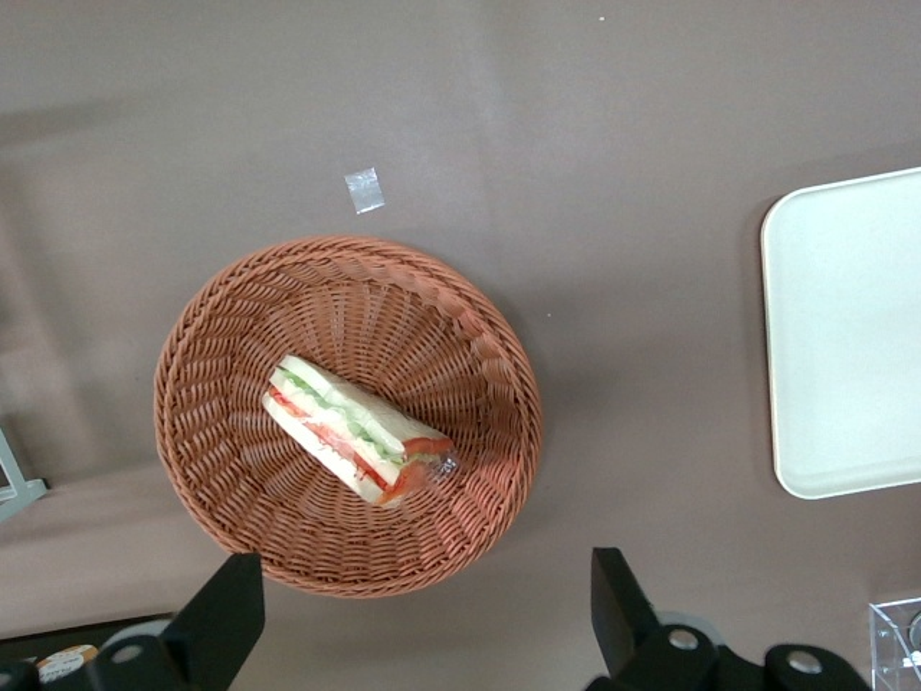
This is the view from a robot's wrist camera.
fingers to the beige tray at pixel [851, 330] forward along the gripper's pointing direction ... 29.7 cm.
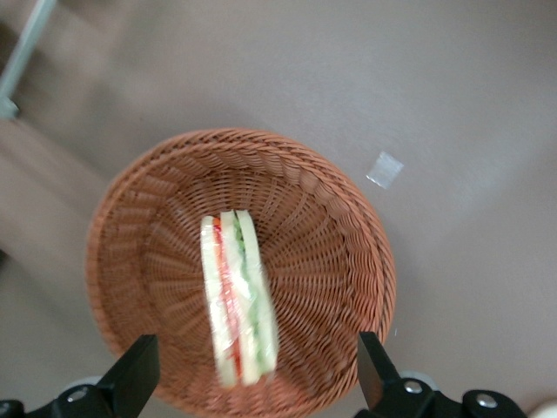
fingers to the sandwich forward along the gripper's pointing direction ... 10.6 cm.
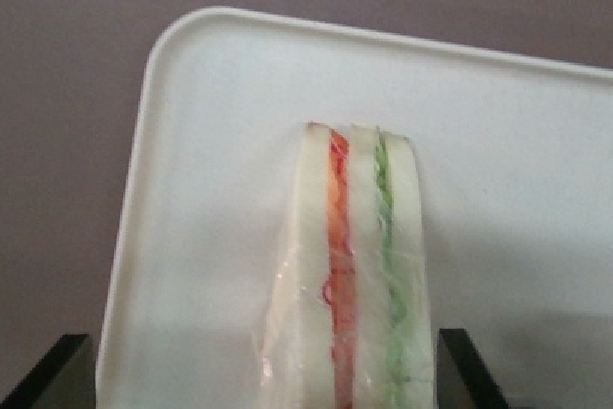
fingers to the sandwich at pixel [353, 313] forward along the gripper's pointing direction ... 2.7 cm.
